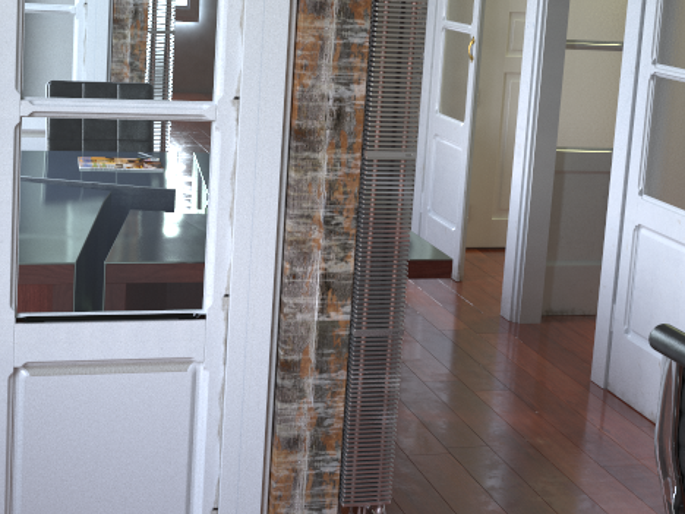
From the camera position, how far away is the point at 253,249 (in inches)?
109

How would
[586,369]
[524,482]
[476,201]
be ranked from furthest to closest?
[476,201] → [586,369] → [524,482]

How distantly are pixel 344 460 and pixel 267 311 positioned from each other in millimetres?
391

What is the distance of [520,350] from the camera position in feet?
16.8

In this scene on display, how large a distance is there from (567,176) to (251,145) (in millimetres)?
3026

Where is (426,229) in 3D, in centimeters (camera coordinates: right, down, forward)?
(41, -14, 643)

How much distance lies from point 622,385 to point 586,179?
1.20 m

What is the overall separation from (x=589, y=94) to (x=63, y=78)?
3.29 m

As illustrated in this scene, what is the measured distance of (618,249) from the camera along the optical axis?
15.2 ft

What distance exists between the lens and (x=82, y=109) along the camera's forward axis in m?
2.60

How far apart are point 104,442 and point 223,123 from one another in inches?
28.8

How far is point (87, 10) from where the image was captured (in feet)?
8.42

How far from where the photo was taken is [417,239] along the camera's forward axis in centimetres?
392

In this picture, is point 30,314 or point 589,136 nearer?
point 30,314

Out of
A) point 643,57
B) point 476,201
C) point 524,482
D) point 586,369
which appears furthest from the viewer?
point 476,201

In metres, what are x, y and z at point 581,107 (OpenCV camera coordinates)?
(1.01, -0.63, 5.45)

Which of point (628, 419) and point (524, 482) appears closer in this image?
point (524, 482)

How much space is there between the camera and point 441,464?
3.97 metres

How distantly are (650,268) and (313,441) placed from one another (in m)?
1.94

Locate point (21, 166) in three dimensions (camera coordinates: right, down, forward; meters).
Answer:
(-0.65, -0.18, 2.61)

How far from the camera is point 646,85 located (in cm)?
442

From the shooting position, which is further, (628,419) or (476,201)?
(476,201)

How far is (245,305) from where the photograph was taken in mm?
2795
